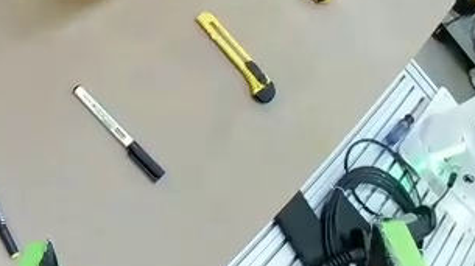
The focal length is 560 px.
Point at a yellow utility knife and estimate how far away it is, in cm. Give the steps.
Position in the image: (262, 87)
Endpoints: (200, 14), (271, 100)
Span in the image = √((271 - 200)² + (100 - 14)²) = 112 px
Actual span ≈ 14.6 cm
Depth = focal length · actual span / span in the image = 560 · 14.6 / 112 = 73.0 cm
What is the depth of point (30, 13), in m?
0.647
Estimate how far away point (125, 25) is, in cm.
69.1
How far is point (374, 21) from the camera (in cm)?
89.2
